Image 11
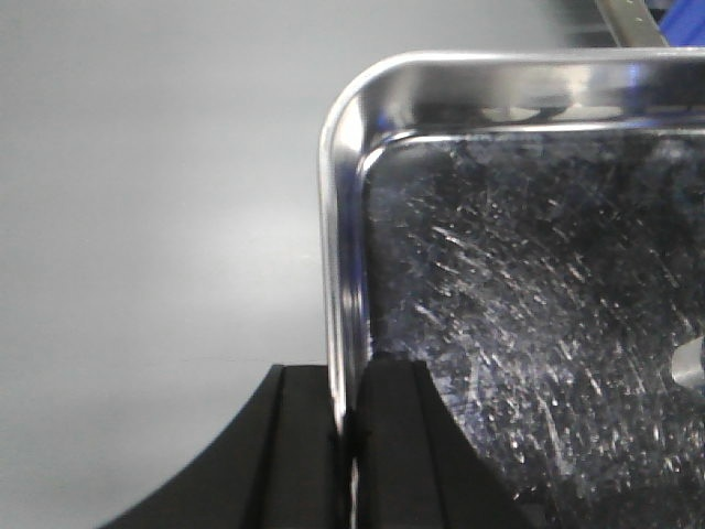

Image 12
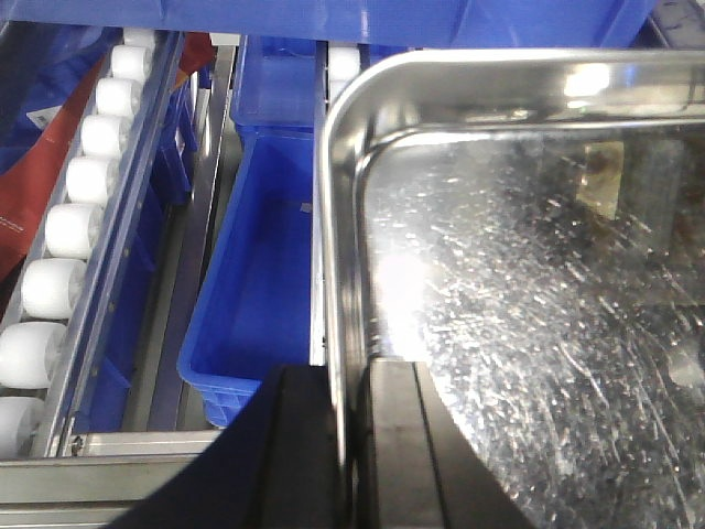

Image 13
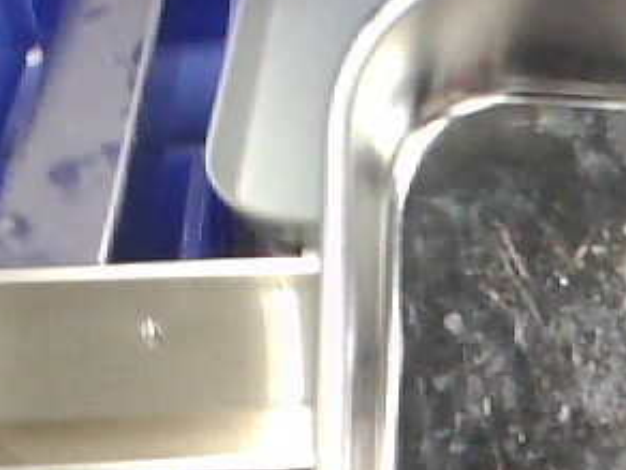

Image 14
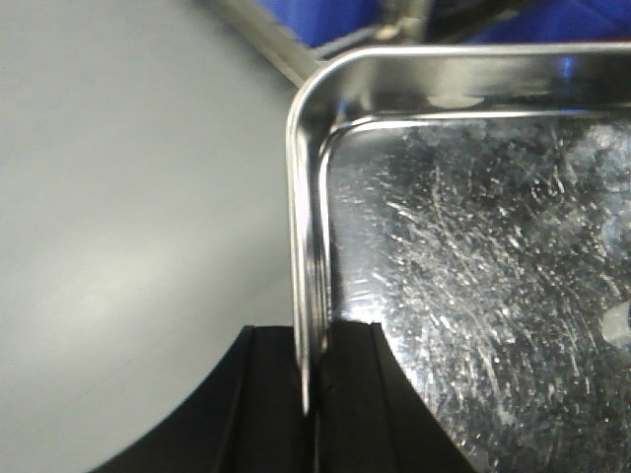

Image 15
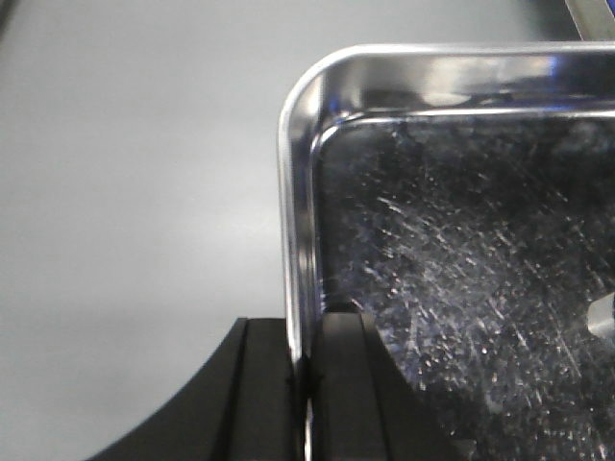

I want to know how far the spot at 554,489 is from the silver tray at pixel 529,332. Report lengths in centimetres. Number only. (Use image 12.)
4.1
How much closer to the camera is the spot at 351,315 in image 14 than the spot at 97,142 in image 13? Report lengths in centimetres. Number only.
25.7
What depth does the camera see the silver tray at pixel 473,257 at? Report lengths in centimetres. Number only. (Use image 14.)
13.8
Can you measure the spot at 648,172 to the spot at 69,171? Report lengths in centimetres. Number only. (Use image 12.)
30.9
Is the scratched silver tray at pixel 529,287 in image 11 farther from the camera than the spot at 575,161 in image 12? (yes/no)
no
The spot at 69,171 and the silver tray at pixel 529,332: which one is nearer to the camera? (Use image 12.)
silver tray at pixel 529,332
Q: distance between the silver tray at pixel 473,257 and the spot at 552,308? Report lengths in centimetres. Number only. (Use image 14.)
2.5
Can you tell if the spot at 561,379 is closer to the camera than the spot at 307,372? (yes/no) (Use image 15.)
no
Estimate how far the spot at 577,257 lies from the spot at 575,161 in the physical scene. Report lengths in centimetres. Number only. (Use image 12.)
4.3
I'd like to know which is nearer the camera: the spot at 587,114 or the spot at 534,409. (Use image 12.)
spot at 534,409
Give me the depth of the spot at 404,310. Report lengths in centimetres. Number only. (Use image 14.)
13.4
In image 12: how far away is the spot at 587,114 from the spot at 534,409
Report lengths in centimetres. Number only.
12.0
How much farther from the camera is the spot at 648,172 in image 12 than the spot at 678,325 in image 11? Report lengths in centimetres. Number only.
6.4
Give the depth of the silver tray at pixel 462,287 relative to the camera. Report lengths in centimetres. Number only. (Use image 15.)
13.6
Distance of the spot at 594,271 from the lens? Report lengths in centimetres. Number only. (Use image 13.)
16.1
